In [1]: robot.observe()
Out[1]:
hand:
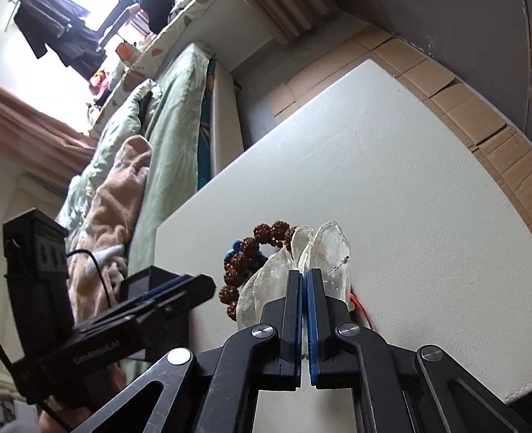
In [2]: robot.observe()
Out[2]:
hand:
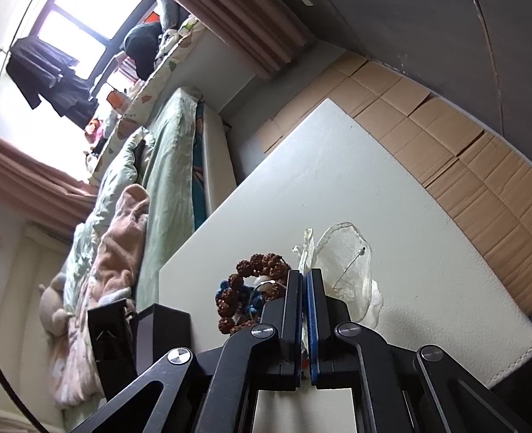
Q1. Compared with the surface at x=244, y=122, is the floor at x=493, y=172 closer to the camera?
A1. yes

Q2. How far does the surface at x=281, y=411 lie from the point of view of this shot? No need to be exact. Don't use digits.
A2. eight inches

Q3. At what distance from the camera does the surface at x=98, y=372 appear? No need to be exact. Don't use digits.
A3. five inches

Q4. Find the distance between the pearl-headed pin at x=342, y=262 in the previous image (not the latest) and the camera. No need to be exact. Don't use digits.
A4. five inches

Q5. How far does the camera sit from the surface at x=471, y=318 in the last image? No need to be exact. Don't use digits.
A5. five inches

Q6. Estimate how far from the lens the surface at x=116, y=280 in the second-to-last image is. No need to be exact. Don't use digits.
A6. eighteen inches

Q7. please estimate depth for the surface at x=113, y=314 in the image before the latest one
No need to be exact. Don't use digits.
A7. eight inches

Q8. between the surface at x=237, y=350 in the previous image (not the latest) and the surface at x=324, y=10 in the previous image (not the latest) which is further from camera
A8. the surface at x=324, y=10 in the previous image (not the latest)

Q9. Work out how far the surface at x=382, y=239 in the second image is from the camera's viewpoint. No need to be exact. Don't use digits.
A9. eight inches

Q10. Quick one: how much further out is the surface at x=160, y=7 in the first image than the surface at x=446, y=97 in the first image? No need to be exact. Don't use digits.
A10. twenty-nine inches

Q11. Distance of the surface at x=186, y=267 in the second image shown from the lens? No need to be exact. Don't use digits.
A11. seventeen inches

